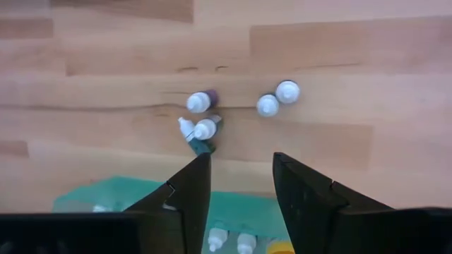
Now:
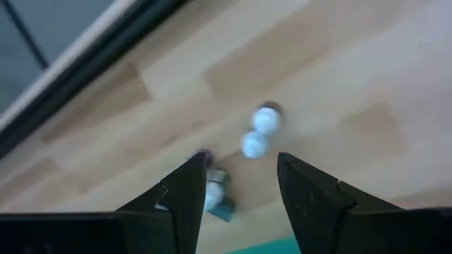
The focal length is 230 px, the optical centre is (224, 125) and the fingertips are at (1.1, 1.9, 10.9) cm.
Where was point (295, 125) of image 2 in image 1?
[300, 109]
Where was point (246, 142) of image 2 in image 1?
[265, 100]
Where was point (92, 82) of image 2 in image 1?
out of view
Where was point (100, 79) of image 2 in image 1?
out of view
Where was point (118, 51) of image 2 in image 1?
out of view
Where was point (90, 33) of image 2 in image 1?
out of view
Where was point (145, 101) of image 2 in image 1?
[184, 21]
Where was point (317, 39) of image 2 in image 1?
[357, 53]
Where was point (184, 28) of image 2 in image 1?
out of view
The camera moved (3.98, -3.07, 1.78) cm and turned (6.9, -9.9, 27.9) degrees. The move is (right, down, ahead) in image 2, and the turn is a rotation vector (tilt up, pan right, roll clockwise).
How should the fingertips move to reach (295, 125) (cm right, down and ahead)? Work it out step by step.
In image 1: (300, 109)
Lens distortion: small
Without the rotation = (300, 109) rotated by (-6.9, 9.9, -27.9) degrees = (333, 90)
Disparity in x = 333 - 295 = 38 px
Pixels from centre = 333 - 224 = 109 px
Depth = (focal length * move right - pixels from centre * move ahead) / disparity = (230 * 3.98 - 109 * 1.78) / 38 = (915.4 - 194.02) / 38 = 721.38 / 38 = 19.0 cm
Right of the camera = (x - centre x) * depth / focal length = (295 - 224) * 19.0 / 230 = 5.9 cm
Down from the camera = (y - centre y) * depth / focal length = (125 - 125) * 19.0 / 230 = 0.0 cm
Offset = (right, down, depth) - fingertips = (5.9, 0.0, 19.0) - (1.1, 1.9, 10.9) = (4.8, -1.9, 8.1) cm
Between the fingers? no
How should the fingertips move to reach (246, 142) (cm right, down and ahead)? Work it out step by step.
In image 1: (265, 100)
Lens distortion: small
Without the rotation = (265, 100) rotated by (-6.9, 9.9, -27.9) degrees = (295, 100)
Disparity in x = 295 - 246 = 49 px
Pixels from centre = 295 - 224 = 71 px
Depth = (focal length * move right - pixels from centre * move ahead) / disparity = (230 * 3.98 - 71 * 1.78) / 49 = (915.4 - 126.38) / 49 = 789.02 / 49 = 16.1 cm
Right of the camera = (x - centre x) * depth / focal length = (246 - 224) * 16.1 / 230 = 1.5 cm
Down from the camera = (y - centre y) * depth / focal length = (142 - 125) * 16.1 / 230 = 1.2 cm
Offset = (right, down, depth) - fingertips = (1.5, 1.2, 16.1) - (1.1, 1.9, 10.9) = (0.4, -0.7, 5.2) cm
Between the fingers? no
